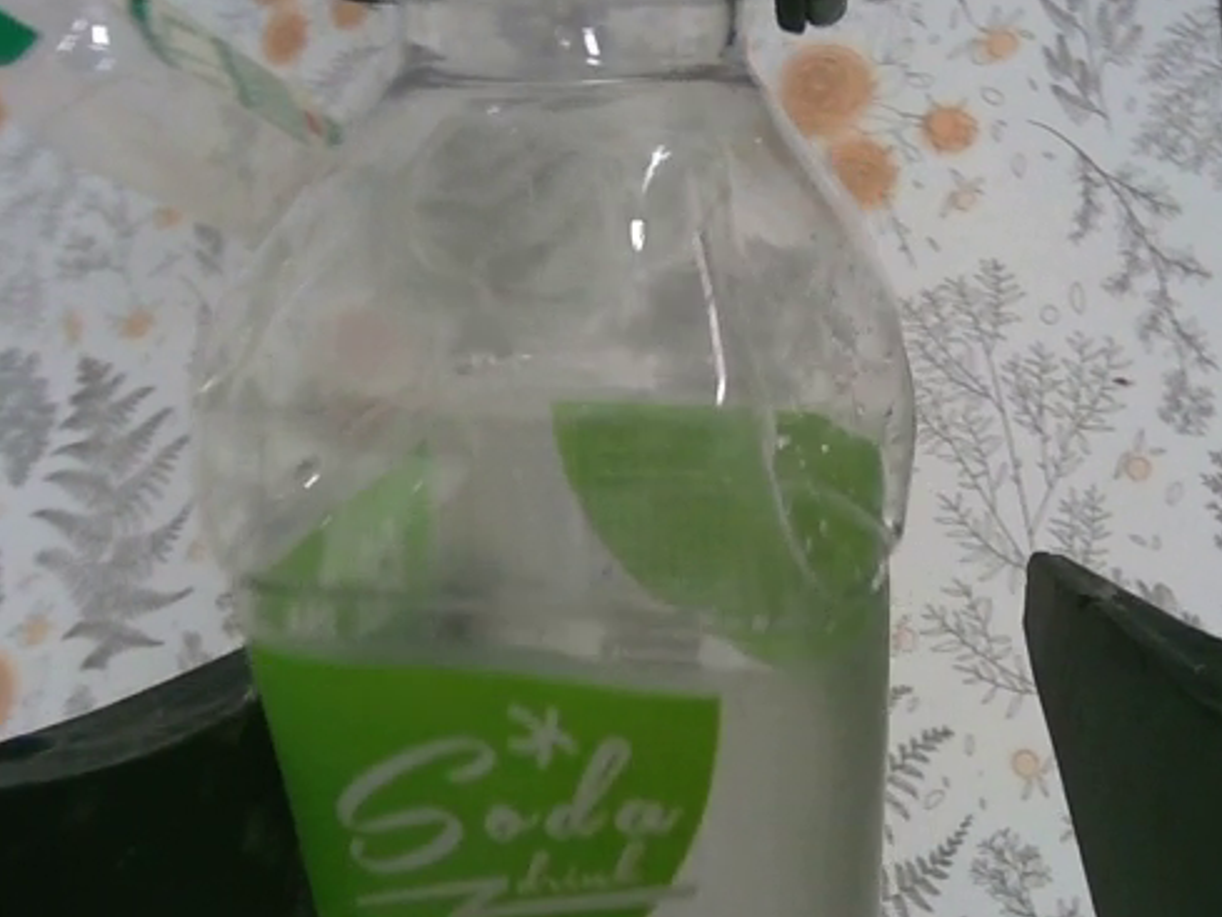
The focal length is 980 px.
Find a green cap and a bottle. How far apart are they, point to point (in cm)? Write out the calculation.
Green cap: at (6, 33), depth ≈ 31.1 cm
Bottle: at (116, 81), depth ≈ 33.8 cm
Gap in the image plane ≈ 1.8 cm
Depth gap = 33.8 - 31.1 = 2.7 cm
Distance = √(gap in the image plane² + depth gap²) = √(1.8² + 2.7²) = 3.2 cm
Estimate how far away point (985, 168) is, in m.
0.368
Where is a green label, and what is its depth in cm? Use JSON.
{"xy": [178, 38], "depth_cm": 36.2}
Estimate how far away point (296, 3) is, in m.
0.489
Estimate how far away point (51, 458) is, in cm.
48.4
